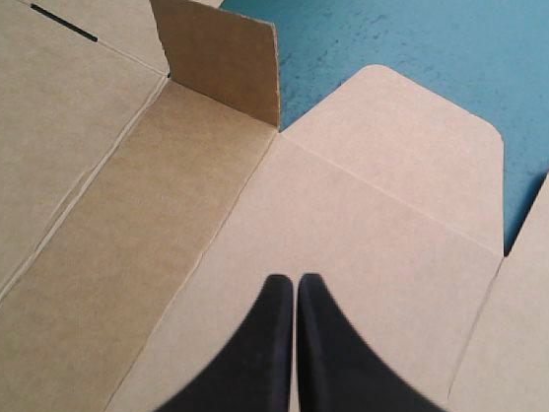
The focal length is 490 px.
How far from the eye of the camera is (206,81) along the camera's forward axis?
357mm

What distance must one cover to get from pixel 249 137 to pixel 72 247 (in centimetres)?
14.4

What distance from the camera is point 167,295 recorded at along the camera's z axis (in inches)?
12.88

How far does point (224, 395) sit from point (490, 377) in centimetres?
31.2

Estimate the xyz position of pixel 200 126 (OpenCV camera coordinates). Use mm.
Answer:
(-55, -60, 364)

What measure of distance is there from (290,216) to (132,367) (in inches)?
5.55

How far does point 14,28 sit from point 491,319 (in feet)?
1.346

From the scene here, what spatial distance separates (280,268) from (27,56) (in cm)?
24.6

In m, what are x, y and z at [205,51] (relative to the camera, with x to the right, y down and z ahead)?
(-0.047, -0.105, 0.327)

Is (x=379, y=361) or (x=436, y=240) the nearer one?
(x=379, y=361)

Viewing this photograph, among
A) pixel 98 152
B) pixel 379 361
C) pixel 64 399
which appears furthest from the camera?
pixel 98 152

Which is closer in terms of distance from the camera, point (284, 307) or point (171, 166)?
point (284, 307)

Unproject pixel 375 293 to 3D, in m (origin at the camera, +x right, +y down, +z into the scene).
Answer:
(0.070, 0.060, 0.341)

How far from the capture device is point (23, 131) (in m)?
0.350

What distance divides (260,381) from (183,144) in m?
0.299

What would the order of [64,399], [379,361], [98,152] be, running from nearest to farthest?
[379,361] → [64,399] → [98,152]

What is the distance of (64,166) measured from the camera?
1.135 feet

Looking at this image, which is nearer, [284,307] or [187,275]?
[284,307]

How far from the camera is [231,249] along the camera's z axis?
0.340m

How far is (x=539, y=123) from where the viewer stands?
0.390m

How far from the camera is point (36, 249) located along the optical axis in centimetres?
32.8

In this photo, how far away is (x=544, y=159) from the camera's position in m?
0.381

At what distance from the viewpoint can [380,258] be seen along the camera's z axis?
1.142ft
